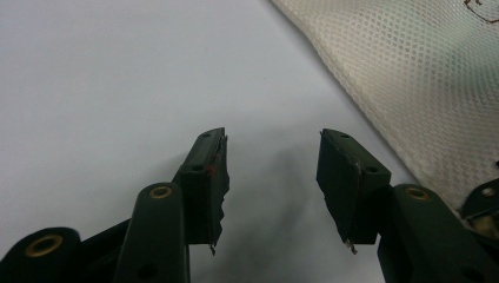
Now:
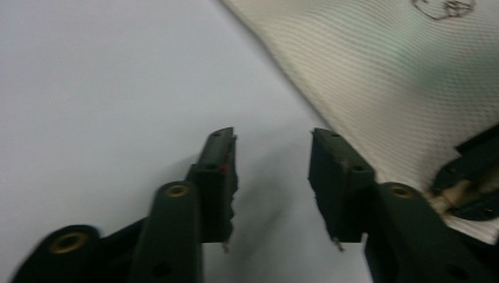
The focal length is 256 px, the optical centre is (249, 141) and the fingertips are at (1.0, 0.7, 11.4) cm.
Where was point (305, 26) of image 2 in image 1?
[352, 23]
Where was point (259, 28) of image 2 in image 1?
[304, 24]
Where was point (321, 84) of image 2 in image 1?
[367, 82]
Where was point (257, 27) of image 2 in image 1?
[302, 22]
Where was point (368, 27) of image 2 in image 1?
[418, 27]
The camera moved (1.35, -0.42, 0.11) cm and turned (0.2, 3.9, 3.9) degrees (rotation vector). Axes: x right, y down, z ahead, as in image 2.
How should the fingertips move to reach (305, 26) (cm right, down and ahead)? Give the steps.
Match in image 1: (352, 23)
Lens distortion: small
With the camera's turn undone = (352, 23) rotated by (-0.2, -3.9, -3.9) degrees = (324, 21)
Parallax in x = 324 − 305 = 19 px
Pixels from centre = 324 − 249 = 75 px
Depth = (focal length × move right − pixels from centre × move ahead) ÷ parallax = (256 × 1.35 − 75 × 0.11) ÷ 19 = (345.6 − 8.25) ÷ 19 = 337.35 ÷ 19 = 17.8 cm
Right of the camera = (x − centre x) × depth ÷ focal length = (305 − 249) × 17.8 ÷ 256 = 3.9 cm
Down from the camera = (y − centre y) × depth ÷ focal length = (26 − 141) × 17.8 ÷ 256 = -8.0 cm
From the fingertips = (right, down, depth) − fingertips = (3.9, -8.0, 17.8) − (1.0, 0.7, 11.4) = (2.9, -8.7, 6.4) cm
Between the fingers? no
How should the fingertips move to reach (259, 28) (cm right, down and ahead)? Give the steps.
Match in image 1: (304, 24)
Lens distortion: small
With the camera's turn undone = (304, 24) rotated by (-0.2, -3.9, -3.9) degrees = (278, 24)
Parallax in x = 278 − 259 = 19 px
Pixels from centre = 278 − 249 = 29 px
Depth = (focal length × move right − pixels from centre × move ahead) ÷ parallax = (256 × 1.35 − 29 × 0.11) ÷ 19 = (345.6 − 3.19) ÷ 19 = 342.41 ÷ 19 = 18.0 cm
Right of the camera = (x − centre x) × depth ÷ focal length = (259 − 249) × 18.0 ÷ 256 = 0.7 cm
Down from the camera = (y − centre y) × depth ÷ focal length = (28 − 141) × 18.0 ÷ 256 = -7.9 cm
From the fingertips = (right, down, depth) − fingertips = (0.7, -7.9, 18.0) − (1.0, 0.7, 11.4) = (-0.3, -8.6, 6.6) cm
Between the fingers? no
